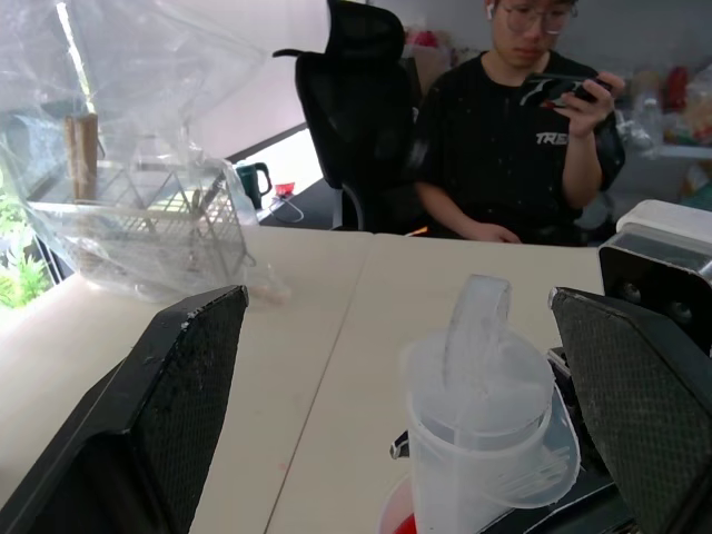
(1) What's the distance from my viewpoint to the spot at <619, 368>? No need to be exact. Spell it out.
Solution: Eight centimetres.
(2) For the log: distance between the spot at <619, 368> and the spot at <152, 358>? No need to be exact. Spell it out.
Solution: Eight centimetres.
(3) What's the camera depth reading for the spot at <121, 205>? No need to be exact. Spell it out.
Solution: Forty-two centimetres.
(4) Distance of the spot at <634, 359> from camera < 10 centimetres?
Solution: Yes.
(5) How far are the spot at <432, 104> and the spot at <121, 205> from each other? No need to be exact. Spell it out.
Solution: Eighty-nine centimetres.
(6) Depth check: which is nearer the camera, the spot at <152, 358> or the spot at <362, 260>?
Solution: The spot at <152, 358>.
(7) What's the distance between the spot at <470, 78> and the spot at <362, 260>? No need to be exact. Spell it out.
Solution: Sixty-eight centimetres.
